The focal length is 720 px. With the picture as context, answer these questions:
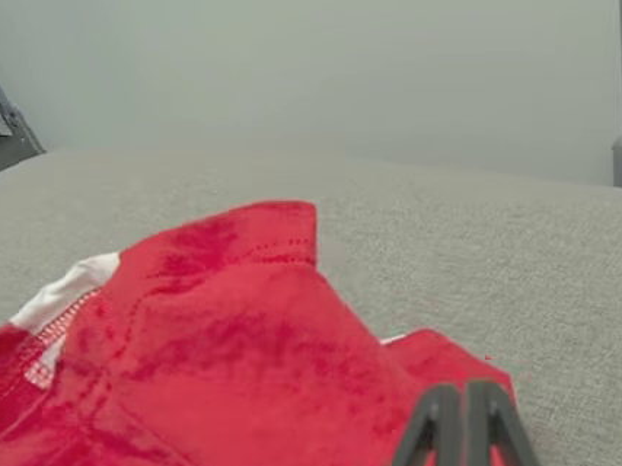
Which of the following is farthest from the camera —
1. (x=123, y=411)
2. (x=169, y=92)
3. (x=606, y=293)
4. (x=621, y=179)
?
(x=169, y=92)

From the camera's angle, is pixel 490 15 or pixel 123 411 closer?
pixel 123 411

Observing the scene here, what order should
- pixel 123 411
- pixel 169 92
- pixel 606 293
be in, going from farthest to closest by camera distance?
pixel 169 92, pixel 606 293, pixel 123 411

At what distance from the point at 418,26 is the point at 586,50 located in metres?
0.172

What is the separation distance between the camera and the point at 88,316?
7.82 inches

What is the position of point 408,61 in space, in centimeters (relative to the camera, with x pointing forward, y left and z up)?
(76.9, -10.3, 17.4)

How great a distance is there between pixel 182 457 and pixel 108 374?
0.031 metres

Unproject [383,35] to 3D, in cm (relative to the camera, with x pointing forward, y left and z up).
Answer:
(76.8, -7.7, 19.8)

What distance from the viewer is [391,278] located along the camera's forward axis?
0.351m

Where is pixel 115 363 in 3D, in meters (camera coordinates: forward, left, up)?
(0.188, 0.048, -0.033)

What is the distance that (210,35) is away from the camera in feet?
3.040

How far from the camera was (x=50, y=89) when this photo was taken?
1.213 metres

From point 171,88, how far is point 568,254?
785 mm

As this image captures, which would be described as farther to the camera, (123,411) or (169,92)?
(169,92)

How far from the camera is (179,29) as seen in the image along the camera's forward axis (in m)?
0.953

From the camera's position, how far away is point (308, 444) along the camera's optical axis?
172mm

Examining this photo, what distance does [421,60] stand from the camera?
75.8 centimetres

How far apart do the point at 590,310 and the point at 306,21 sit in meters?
0.602

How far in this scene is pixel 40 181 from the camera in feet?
1.996

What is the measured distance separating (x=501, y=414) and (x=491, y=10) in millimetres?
642

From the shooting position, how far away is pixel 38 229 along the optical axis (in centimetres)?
52.5

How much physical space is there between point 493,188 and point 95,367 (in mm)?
270

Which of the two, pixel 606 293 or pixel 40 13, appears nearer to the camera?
pixel 606 293
